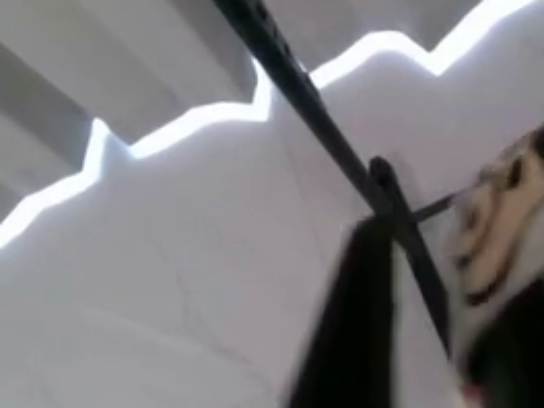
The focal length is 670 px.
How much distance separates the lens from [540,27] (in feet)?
3.53

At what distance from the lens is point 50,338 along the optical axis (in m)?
1.20

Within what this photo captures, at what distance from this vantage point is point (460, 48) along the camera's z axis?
3.657ft

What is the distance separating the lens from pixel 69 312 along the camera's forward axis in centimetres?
120.8

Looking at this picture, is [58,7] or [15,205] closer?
[58,7]

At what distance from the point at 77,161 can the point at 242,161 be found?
0.32 m

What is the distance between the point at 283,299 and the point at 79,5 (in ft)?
1.73

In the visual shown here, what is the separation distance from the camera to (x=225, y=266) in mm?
1133

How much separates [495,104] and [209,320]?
585mm

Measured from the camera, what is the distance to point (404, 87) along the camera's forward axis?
3.703ft

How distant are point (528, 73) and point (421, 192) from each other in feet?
0.87

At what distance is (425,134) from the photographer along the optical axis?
1.09m

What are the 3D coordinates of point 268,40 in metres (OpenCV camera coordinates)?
(0.001, -0.128, 0.540)

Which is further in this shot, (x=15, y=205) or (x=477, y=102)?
(x=15, y=205)

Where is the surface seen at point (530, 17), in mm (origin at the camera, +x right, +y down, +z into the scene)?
(434, -314, 1088)

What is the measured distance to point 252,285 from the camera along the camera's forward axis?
3.619ft

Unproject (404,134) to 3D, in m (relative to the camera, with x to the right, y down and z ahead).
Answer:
(0.224, -0.115, 1.101)

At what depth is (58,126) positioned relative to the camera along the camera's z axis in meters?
1.24

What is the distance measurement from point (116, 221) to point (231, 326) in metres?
0.30

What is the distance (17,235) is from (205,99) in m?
0.43
